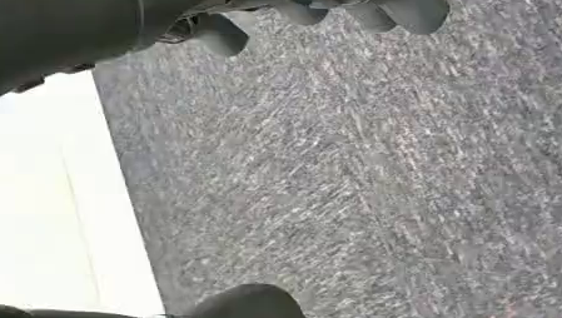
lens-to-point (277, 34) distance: 0.861m
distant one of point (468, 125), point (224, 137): point (224, 137)
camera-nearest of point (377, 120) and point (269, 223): point (377, 120)
